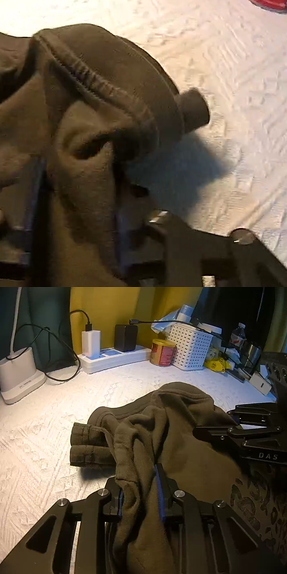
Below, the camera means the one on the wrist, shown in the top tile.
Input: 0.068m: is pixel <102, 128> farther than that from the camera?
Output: yes
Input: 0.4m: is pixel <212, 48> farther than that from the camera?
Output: no
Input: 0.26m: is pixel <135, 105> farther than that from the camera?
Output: no
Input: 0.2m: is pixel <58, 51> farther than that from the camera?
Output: no
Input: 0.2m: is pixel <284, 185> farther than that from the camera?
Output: no
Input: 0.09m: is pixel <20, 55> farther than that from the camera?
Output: yes
